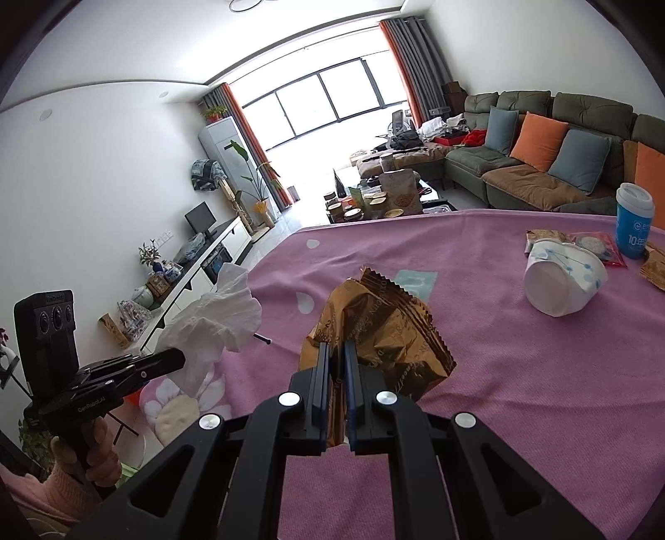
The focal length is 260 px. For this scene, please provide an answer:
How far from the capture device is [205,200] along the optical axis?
2693mm

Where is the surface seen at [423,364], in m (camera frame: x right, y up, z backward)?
(0.042, -0.037, -0.113)

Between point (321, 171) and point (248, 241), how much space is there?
2312 millimetres

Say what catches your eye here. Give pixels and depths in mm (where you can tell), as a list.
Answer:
- upright blue cup [634,220]
- gold snack wrapper [387,332]: 119 mm
- tipped white paper cup [561,283]

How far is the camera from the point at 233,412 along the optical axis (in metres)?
0.200

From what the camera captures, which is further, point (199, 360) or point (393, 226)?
point (393, 226)

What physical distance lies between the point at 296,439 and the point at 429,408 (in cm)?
11.4

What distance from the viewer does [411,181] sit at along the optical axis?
38.53 inches

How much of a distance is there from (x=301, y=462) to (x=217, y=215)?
3.218 meters

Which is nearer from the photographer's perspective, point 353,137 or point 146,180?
point 146,180

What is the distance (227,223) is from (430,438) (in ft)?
9.920

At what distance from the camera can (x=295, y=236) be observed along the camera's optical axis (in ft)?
1.546

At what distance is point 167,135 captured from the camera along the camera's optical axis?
2107 millimetres

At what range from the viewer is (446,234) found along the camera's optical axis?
290 mm

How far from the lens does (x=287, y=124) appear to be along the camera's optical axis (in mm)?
3980

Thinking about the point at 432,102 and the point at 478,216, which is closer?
the point at 478,216

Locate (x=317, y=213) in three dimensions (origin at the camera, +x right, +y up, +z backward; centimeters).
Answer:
(-21.6, 88.2, -295.5)

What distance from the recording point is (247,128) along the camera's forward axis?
288.1cm
